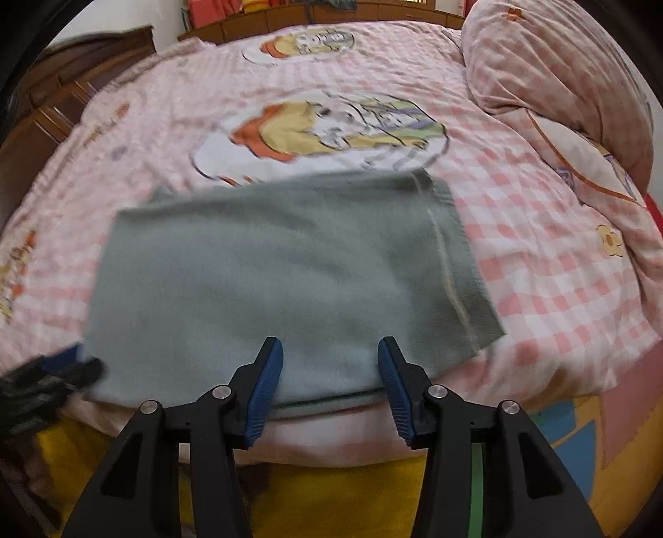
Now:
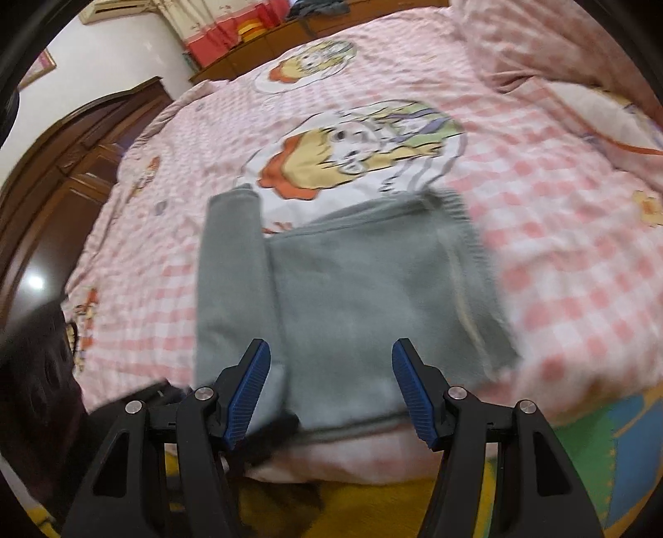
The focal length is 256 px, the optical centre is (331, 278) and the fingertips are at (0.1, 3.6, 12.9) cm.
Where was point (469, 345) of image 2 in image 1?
[456, 322]
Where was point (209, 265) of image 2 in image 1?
[168, 213]
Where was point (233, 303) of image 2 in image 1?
[189, 253]
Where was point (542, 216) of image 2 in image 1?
[515, 222]
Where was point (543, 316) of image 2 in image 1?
[515, 305]
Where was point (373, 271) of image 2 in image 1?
[354, 236]
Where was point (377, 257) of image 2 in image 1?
[359, 223]
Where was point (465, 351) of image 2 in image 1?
[451, 327]
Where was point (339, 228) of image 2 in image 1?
[320, 189]
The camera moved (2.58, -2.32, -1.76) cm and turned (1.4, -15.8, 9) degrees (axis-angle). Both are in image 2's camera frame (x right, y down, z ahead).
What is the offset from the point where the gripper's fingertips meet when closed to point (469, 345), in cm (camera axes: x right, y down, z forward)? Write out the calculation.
In image 1: (456, 322)
Lens distortion: large, but it has little effect on this depth
With the camera's turn undone = (456, 322) rotated by (-1.4, 15.8, -9) degrees = (568, 308)
Parallax in x = 568 - 469 = 99 px
Pixels from centre = 568 - 331 = 237 px
Depth = (focal length * move right - pixels from centre * move ahead) / parallax = (256 * 2.58 - 237 * (-1.76)) / 99 = (660.48 - (-417.12)) / 99 = 1077.6 / 99 = 10.9 cm
Right of the camera: about 6.7 cm
Down from the camera: about 3.3 cm
From the fingertips = (right, down, depth) - fingertips = (6.7, 3.3, 10.9) - (0.1, 3.6, 12.9) = (6.6, -0.3, -2.0) cm
Between the fingers? no
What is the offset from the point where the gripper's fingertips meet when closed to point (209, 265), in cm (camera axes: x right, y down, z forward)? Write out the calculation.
In image 1: (168, 213)
Lens distortion: too large to triangulate
Estimated depth: about 20.6 cm
Right of the camera: about -10.7 cm
Down from the camera: about -1.2 cm
From the fingertips = (right, down, depth) - fingertips = (-10.7, -1.2, 20.6) - (0.1, 3.6, 12.9) = (-10.8, -4.8, 7.7) cm
Between the fingers? no
